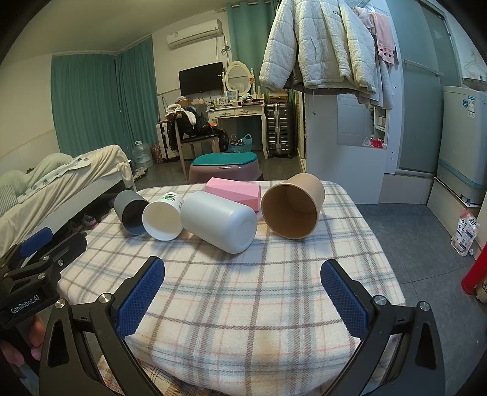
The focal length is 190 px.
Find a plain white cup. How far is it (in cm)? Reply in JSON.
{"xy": [227, 224], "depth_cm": 22.7}
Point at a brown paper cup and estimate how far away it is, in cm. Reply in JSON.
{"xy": [291, 205], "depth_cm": 32.1}
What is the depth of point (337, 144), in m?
1.061
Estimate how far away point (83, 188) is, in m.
1.095
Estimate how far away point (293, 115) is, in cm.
211.5
